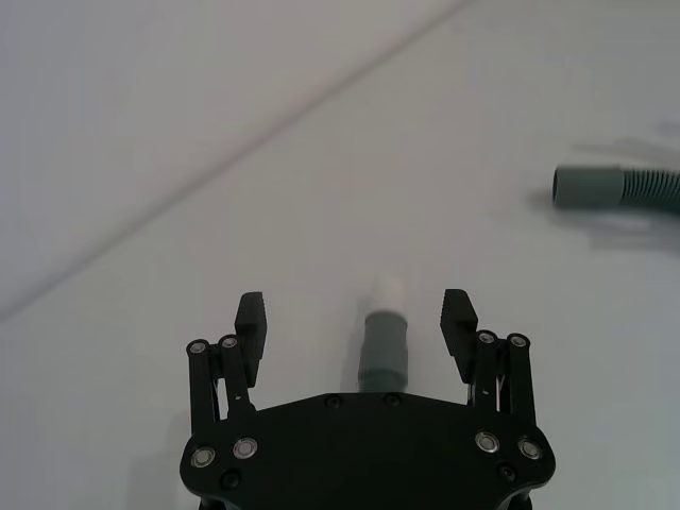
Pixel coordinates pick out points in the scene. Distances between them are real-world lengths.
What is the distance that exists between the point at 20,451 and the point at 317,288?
18.1cm

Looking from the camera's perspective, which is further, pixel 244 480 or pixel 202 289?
pixel 202 289

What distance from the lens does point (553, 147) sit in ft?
1.286

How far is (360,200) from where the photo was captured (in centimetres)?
34.8

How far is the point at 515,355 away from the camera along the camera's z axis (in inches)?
5.32

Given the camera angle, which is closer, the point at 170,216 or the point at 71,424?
the point at 71,424

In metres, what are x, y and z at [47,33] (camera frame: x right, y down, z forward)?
(-0.162, -0.124, 0.231)

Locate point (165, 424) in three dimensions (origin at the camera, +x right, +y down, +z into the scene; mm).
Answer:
(-91, 88, 218)

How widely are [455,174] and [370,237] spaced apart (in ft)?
0.366

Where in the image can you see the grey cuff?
(383, 349)

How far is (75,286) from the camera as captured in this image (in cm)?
29.3

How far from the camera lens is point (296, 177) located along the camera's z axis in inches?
14.80

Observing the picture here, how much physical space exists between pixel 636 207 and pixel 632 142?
10.3 cm

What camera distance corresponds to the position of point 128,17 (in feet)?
0.848

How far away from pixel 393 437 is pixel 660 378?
205 millimetres

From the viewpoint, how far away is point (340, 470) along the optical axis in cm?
8.7

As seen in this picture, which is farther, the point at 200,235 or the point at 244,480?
the point at 200,235

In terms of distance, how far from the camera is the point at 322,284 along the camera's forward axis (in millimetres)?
283
